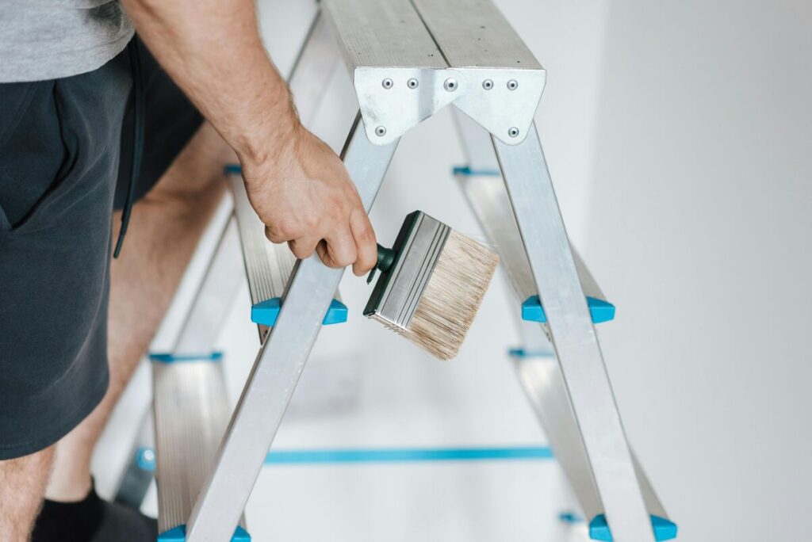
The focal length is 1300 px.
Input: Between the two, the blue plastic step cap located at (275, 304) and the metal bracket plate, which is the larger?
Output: the metal bracket plate
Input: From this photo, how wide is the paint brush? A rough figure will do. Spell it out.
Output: ten centimetres
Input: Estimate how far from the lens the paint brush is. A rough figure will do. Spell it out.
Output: one hundred ten centimetres
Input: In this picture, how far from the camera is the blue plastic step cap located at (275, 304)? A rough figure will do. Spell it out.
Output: one hundred eight centimetres
